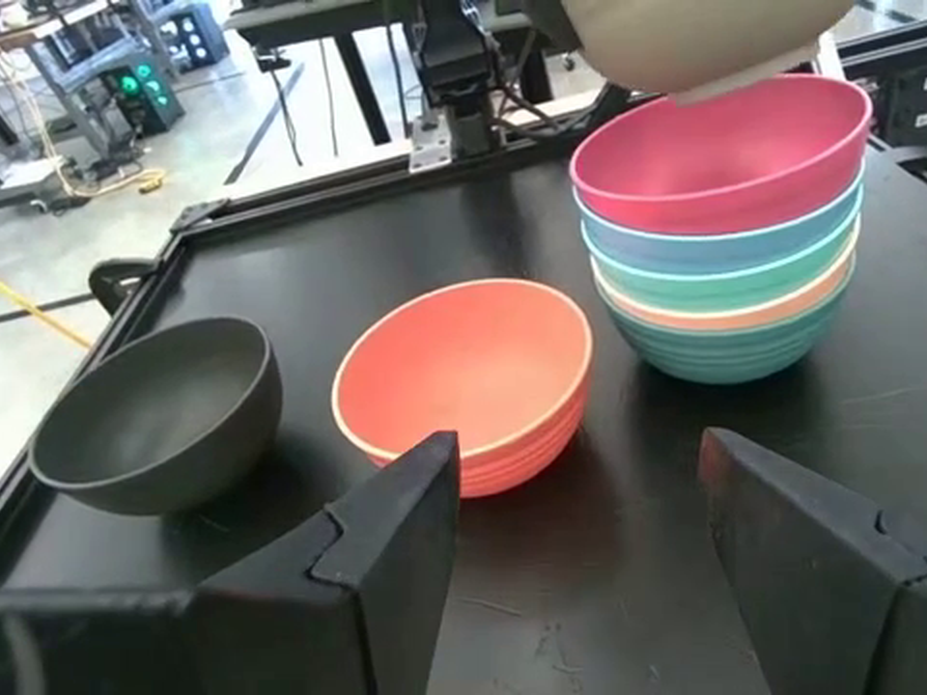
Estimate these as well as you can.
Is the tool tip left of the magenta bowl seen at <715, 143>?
Yep

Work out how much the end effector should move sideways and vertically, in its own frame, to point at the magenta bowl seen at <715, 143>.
10.7 cm right and 4.6 cm up

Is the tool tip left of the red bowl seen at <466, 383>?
Nope

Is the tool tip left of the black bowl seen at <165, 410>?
Nope

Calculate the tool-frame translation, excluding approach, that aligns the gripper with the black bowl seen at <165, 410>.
26.9 cm left and 13.3 cm down

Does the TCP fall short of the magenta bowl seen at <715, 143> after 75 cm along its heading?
Nope

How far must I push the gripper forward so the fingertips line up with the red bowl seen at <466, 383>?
28.7 cm

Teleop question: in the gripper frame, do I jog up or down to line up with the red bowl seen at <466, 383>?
Down

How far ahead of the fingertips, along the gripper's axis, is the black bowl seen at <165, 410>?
30.5 cm

